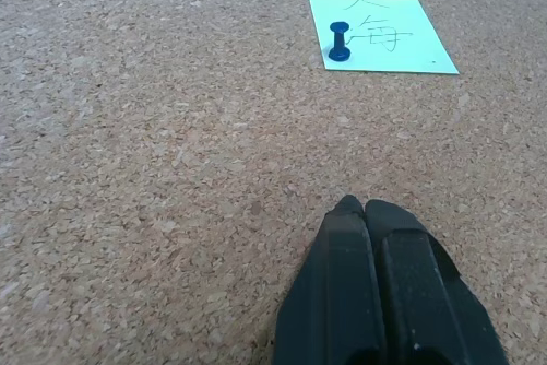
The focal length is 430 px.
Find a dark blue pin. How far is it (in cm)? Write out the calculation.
Pixel: (340, 53)
Edge pixels: (339, 22), (339, 60)
Apparent size = 60 - 22 = 38 px
True size ≈ 1.3 cm
Depth = focal length · true size / apparent size = 430 · 1.3 / 38 = 14.7 cm
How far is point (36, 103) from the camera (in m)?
0.124
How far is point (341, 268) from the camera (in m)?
0.068
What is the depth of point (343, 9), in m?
0.184
